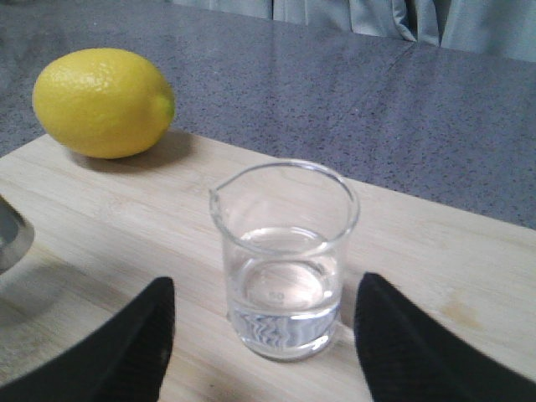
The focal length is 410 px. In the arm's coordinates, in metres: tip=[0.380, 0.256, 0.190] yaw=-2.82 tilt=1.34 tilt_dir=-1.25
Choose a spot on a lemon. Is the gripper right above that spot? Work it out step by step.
Lemon: at (103, 100)
Going straight down, the gripper lands at: (278, 398)
Offset right in the picture ≈ -0.088 m
Offset up in the picture ≈ 0.135 m
Picture right, in the arm's axes = (cos(yaw), sin(yaw)) = (cos(-2.82), sin(-2.82)) = (-0.949, -0.316)
Picture up, in the arm's axes = (-sin(yaw), cos(yaw)) = (0.316, -0.949)
Move = offset right × picture right + offset up × picture up = -0.088 × (-0.949, -0.316) + 0.135 × (0.316, -0.949) = (0.126, -0.100) m
Target = tip + move = (0.380, 0.256) + (0.126, -0.100) = (0.506, 0.156) m
Distance to move = √(0.126² + (-0.100)²) = 0.161 m
Lined up (within 0.02 m)? 0.161 ≥ 0.02, so no
